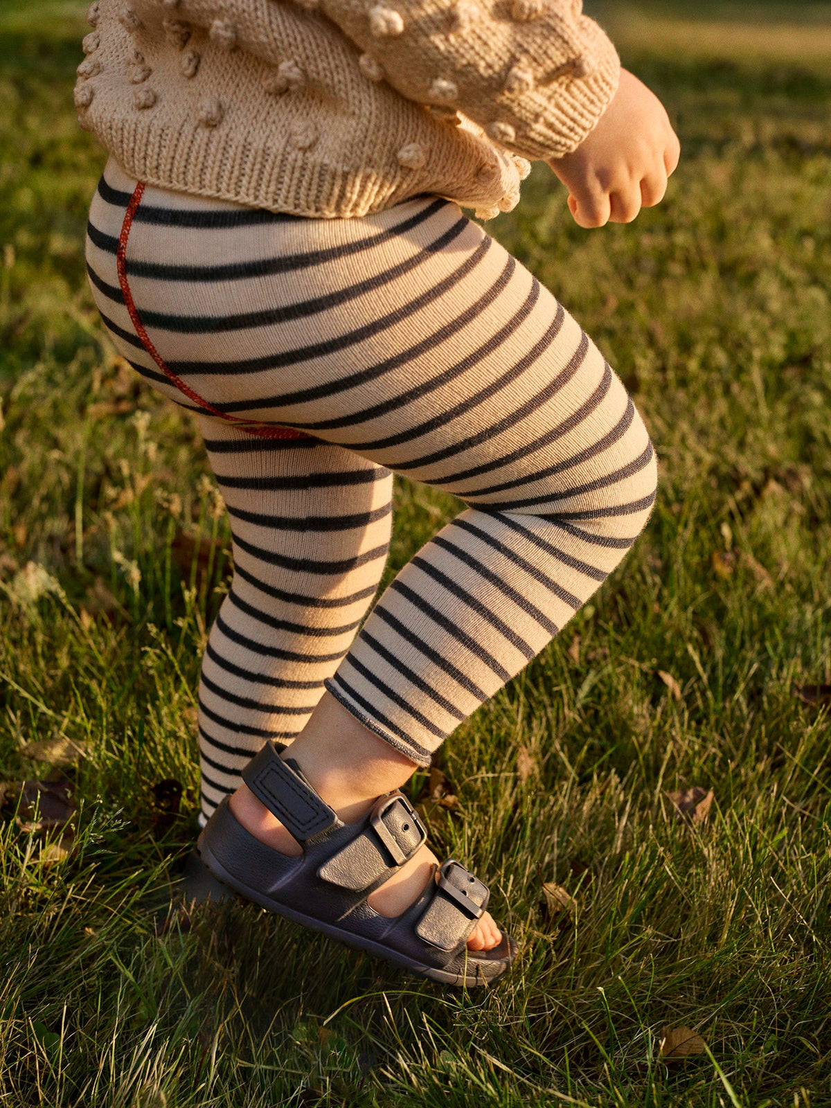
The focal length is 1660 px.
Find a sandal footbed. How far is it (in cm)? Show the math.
Location: (330, 928)
Opposite edges: (197, 845), (494, 980)
Span in the image = √((494 − 197)² + (980 − 845)²) = 326 px
Real span ≈ 13.9 cm
Distance from the camera = focal length × real span / span in the image = 1660 × 13.9 / 326 = 70.8 cm
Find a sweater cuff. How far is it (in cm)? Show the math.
Location: (568, 103)
Opposite edges: (526, 158), (614, 48)
Span in the image = √((614 − 526)² + (158 − 48)²) = 141 px
Real span ≈ 5.3 cm
Distance from the camera = focal length × real span / span in the image = 1660 × 5.3 / 141 = 62.4 cm
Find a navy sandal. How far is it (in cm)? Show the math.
Location: (352, 878)
Opposite edges: (219, 805), (510, 964)
Span in the image = √((510 − 219)² + (964 − 805)²) = 332 px
Real span ≈ 13.9 cm
Distance from the camera = focal length × real span / span in the image = 1660 × 13.9 / 332 = 69.5 cm
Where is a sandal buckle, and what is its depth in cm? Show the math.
Location: (388, 834)
Opposite edges: (391, 796), (404, 863)
Span in the image = √((404 − 391)² + (863 − 796)²) = 68 px
Real span ≈ 2.9 cm
Distance from the camera = focal length × real span / span in the image = 1660 × 2.9 / 68 = 70.8 cm
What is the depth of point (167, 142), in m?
0.634
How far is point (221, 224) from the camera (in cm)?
63.1
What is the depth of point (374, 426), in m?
0.649
